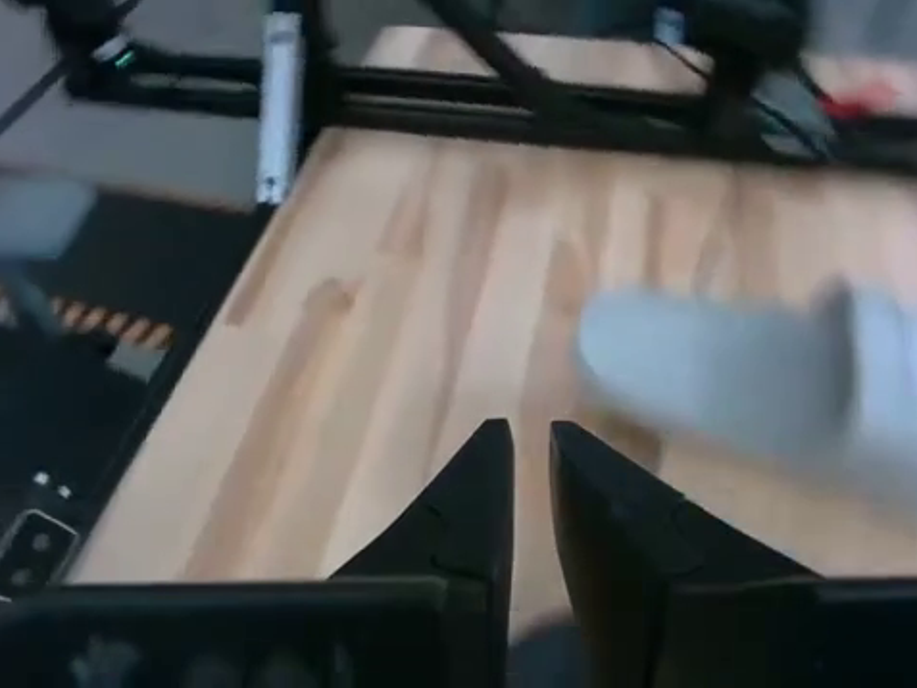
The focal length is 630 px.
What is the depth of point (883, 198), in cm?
51.4
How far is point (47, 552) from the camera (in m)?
0.327
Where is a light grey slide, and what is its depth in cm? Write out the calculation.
Location: (844, 391)
Endpoints: (818, 477), (880, 293)
Apparent size = √((880 − 818)² + (477 − 293)²) = 194 px
Actual size ≈ 10.0 cm
Depth = focal length × actual size / apparent size = 630 × 10.0 / 194 = 32.5 cm
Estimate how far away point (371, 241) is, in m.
0.505
